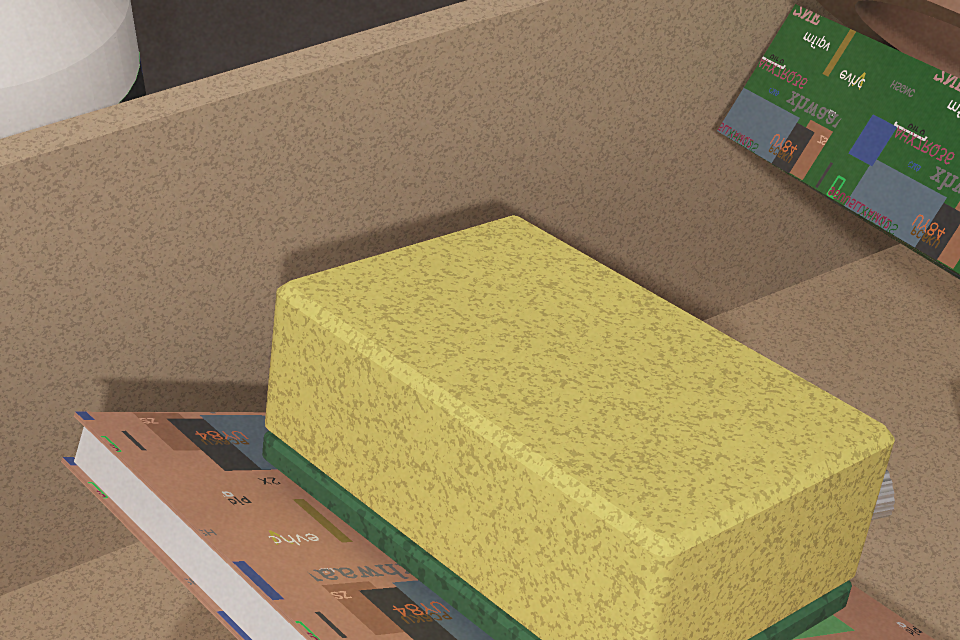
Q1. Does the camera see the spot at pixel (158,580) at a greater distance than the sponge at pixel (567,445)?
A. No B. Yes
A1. B

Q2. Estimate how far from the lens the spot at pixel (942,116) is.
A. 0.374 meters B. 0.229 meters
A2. A

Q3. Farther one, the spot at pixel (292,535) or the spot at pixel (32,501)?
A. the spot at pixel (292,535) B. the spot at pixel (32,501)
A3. B

